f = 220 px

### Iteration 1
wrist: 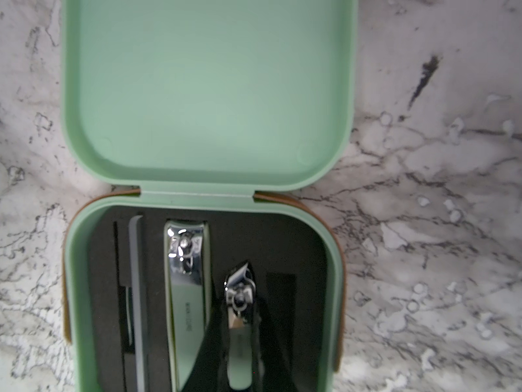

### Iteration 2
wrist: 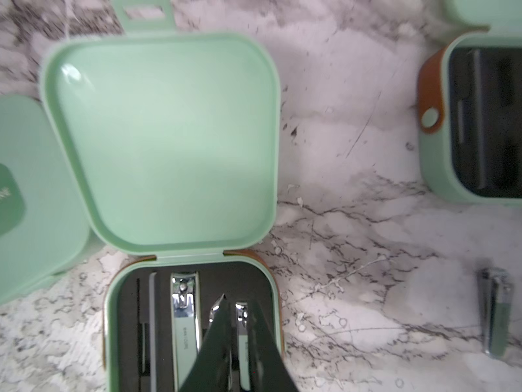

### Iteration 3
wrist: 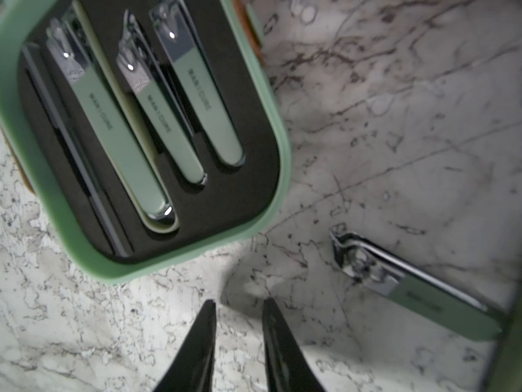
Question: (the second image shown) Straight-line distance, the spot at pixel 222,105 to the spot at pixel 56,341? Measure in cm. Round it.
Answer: 19 cm.

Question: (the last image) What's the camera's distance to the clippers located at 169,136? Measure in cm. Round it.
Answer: 8 cm.

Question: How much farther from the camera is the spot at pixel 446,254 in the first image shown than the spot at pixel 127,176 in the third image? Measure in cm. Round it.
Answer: 2 cm.

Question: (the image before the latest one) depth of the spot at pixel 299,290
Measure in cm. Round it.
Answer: 16 cm.

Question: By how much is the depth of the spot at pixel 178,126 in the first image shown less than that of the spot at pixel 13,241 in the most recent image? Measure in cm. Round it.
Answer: 4 cm.

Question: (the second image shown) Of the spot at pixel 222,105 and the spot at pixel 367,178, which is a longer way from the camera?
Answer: The spot at pixel 367,178.

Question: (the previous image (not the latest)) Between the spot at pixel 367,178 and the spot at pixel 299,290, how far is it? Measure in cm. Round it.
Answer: 9 cm.

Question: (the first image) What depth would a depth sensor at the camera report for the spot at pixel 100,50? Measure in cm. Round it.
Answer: 8 cm.

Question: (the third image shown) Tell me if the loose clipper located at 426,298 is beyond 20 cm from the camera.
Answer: No.

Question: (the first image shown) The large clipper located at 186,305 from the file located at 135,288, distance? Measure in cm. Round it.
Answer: 2 cm.

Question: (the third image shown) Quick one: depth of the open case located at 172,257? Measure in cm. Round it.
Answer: 9 cm.

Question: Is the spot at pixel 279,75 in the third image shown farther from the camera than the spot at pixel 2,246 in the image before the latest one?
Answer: No.

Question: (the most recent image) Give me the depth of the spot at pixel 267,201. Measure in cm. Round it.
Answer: 8 cm.

